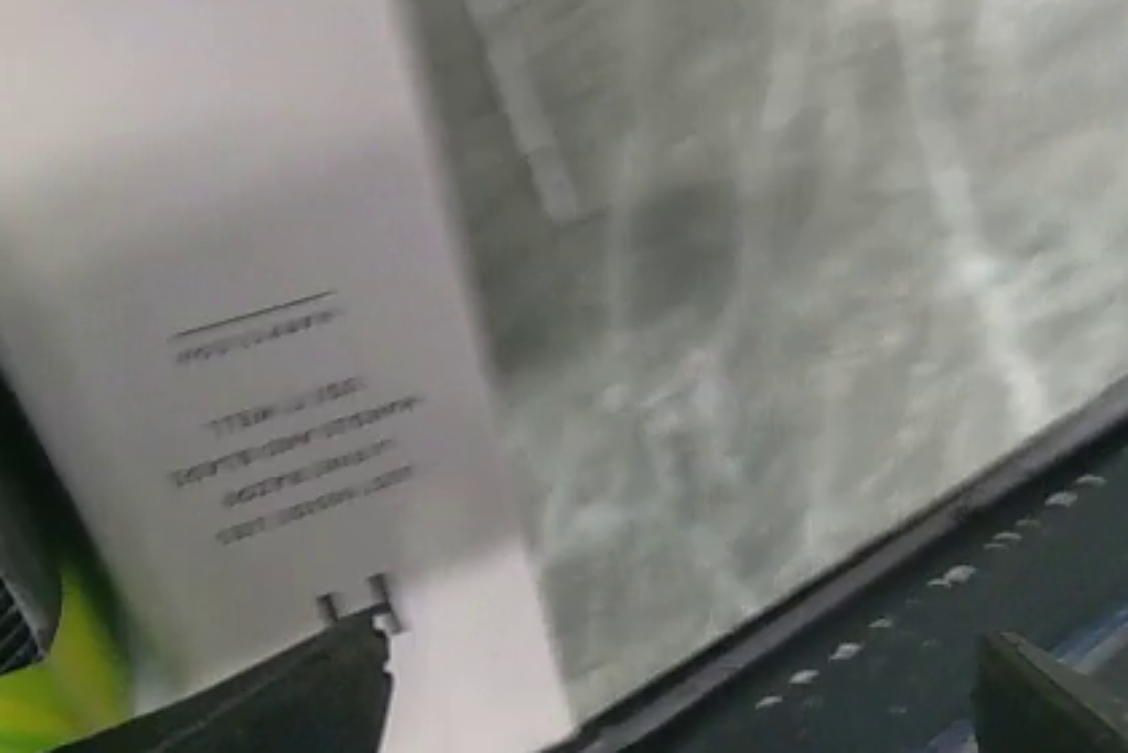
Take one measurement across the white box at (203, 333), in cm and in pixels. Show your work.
True size ≈ 5.5 cm
Edge pixels: (12, 378), (463, 273)
Size in pixels = √((463 − 12)² + (378 − 273)²) = 463 px
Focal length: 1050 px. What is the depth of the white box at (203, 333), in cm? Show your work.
Distance = focal length × true size / size in pixels = 1050 × 5.5 / 463 = 12.5 cm
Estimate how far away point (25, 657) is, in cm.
11.8
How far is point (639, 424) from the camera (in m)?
0.213
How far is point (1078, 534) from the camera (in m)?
0.307
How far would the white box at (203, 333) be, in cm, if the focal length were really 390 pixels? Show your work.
Distance = focal length × true size / size in pixels = 390 × 5.5 / 463 = 4.6 cm
